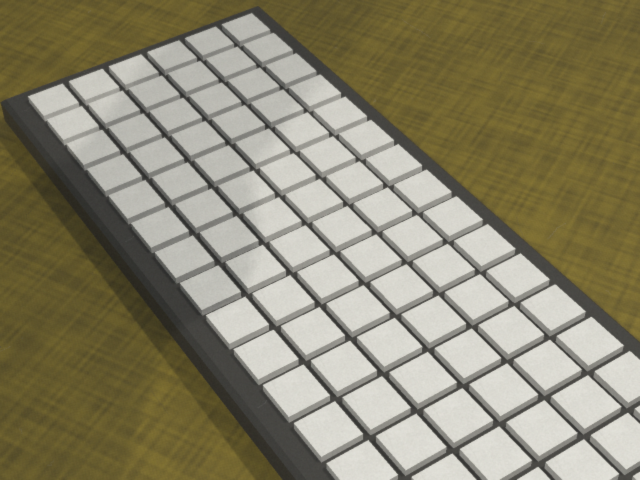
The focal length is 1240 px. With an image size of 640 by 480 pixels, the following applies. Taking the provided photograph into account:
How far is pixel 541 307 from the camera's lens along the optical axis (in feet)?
1.433

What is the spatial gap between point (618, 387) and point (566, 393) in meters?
0.018

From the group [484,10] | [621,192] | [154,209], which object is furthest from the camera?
[484,10]

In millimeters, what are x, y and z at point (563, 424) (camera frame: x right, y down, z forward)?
(78, 59, 400)

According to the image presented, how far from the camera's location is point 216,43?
554mm

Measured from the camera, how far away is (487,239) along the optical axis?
46.2cm

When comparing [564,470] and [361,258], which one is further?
[361,258]

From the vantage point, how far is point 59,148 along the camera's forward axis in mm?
507

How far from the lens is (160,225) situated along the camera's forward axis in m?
0.469

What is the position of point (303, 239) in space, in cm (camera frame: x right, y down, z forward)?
(-0.6, 0.0, 46.3)

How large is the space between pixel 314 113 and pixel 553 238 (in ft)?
0.367

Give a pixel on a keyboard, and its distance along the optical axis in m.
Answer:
(332, 269), 0.451 m

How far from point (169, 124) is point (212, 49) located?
0.055 meters

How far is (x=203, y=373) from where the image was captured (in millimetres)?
433

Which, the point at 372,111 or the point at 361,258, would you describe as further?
the point at 372,111

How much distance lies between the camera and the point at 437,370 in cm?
41.7

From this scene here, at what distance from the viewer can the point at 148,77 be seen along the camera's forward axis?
1.764ft

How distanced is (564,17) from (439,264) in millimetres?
201
